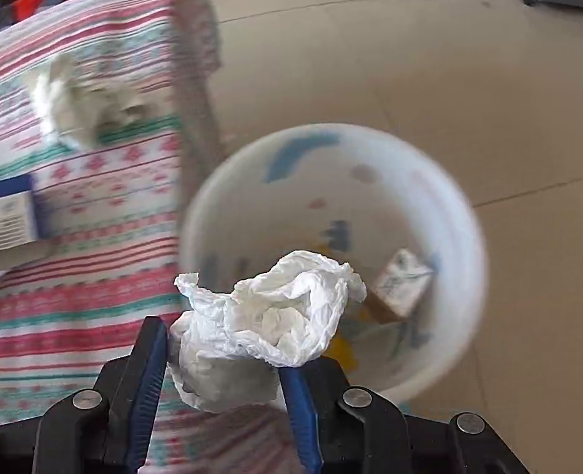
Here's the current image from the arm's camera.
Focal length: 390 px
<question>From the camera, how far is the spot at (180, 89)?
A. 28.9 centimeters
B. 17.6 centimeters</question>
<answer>A. 28.9 centimeters</answer>
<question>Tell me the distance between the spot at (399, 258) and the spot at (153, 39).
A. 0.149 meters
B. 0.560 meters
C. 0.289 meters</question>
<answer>C. 0.289 meters</answer>
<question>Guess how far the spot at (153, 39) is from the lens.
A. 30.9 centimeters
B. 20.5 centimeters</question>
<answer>A. 30.9 centimeters</answer>
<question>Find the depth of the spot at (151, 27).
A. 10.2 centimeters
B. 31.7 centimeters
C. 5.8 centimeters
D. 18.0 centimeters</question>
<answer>B. 31.7 centimeters</answer>
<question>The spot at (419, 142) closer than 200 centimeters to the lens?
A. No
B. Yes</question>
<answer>B. Yes</answer>
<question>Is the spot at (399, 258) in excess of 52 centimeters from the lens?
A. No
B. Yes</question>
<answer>A. No</answer>
